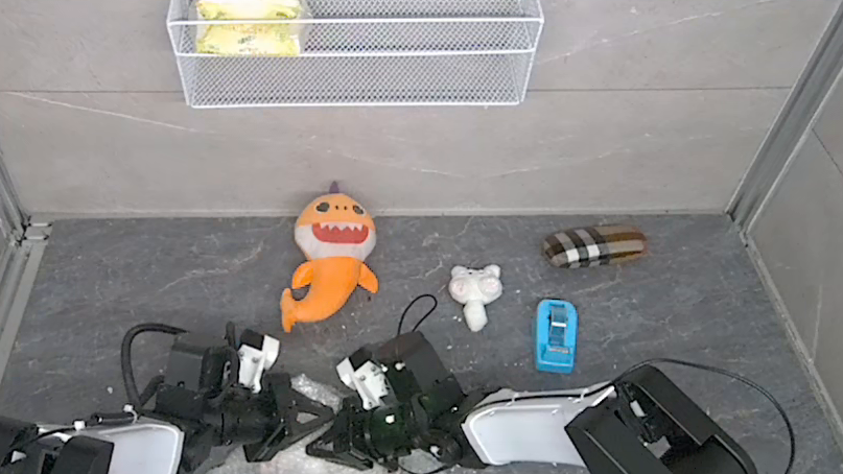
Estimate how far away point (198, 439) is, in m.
0.738
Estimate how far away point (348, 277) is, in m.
1.085
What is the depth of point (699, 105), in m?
1.102
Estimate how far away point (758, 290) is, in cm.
115.8
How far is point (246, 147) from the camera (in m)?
1.167
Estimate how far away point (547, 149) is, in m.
1.164
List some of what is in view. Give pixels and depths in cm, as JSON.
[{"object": "plaid brown pouch", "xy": [592, 245], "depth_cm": 114.4}, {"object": "yellow white cloth in basket", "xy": [238, 18], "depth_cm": 88.8}, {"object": "small white figurine", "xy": [475, 289], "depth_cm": 109.3}, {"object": "blue toy car", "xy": [559, 331], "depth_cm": 104.5}, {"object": "white wire mesh basket", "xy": [241, 39], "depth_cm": 88.2}, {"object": "orange shark plush toy", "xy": [334, 230], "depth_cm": 110.0}]
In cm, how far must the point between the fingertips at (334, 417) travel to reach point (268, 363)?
10.2
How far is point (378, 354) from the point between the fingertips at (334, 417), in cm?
11.7
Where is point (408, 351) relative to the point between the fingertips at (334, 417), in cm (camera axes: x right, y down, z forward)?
8.0, -8.8, -10.0
